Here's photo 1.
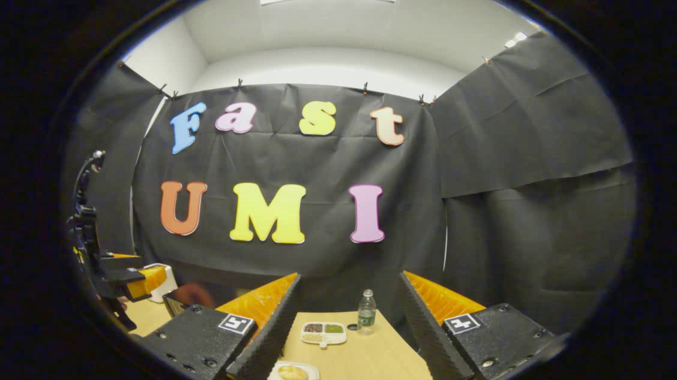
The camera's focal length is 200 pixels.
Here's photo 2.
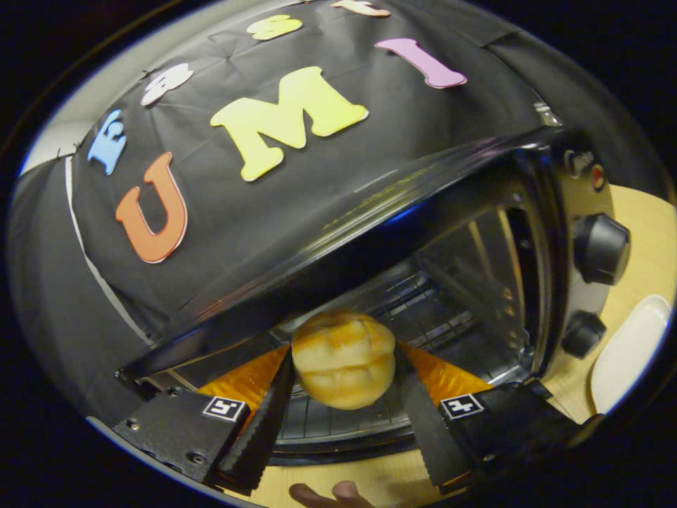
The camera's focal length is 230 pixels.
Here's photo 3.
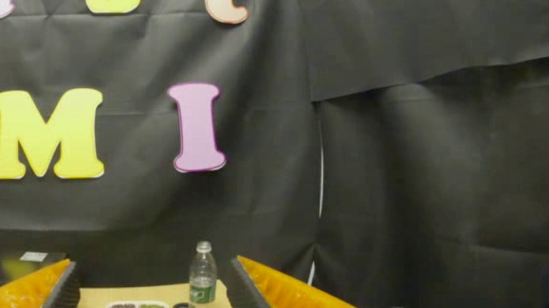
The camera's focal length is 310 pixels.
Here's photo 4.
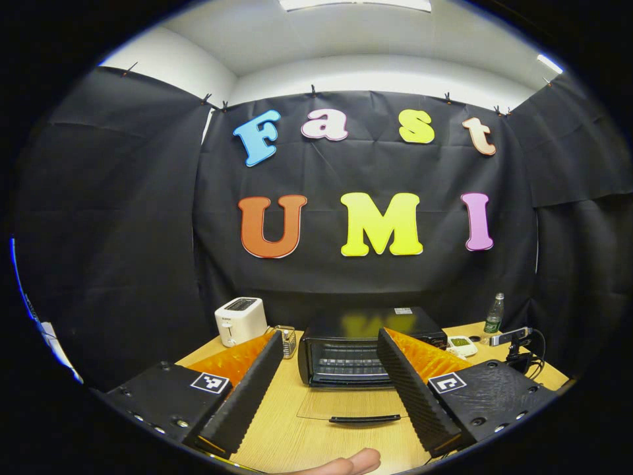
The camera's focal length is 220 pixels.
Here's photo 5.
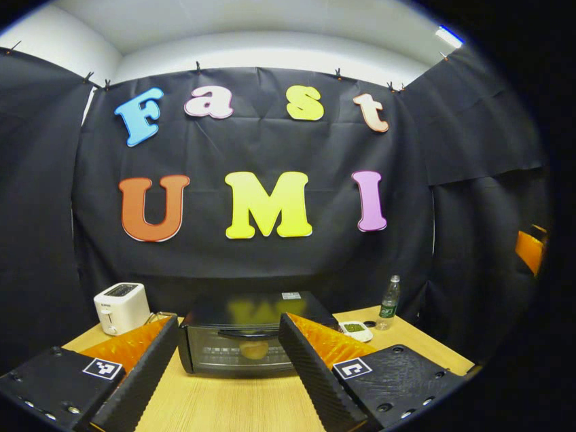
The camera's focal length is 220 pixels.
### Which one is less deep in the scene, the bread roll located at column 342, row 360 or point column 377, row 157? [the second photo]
the bread roll located at column 342, row 360

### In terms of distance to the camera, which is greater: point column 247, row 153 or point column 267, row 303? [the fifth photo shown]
point column 247, row 153

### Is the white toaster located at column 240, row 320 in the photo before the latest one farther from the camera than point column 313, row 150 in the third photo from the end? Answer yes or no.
no

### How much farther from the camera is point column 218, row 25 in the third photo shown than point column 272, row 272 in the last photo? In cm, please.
28.6 cm

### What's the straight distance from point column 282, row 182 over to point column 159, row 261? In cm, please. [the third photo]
51.4 cm

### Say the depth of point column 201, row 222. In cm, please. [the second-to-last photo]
82.3 cm

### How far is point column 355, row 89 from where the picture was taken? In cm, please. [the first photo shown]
118.5 cm

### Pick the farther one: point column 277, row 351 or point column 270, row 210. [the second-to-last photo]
point column 270, row 210

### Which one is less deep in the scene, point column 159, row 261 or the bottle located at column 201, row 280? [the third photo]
the bottle located at column 201, row 280

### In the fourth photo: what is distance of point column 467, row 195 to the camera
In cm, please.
70.1 cm

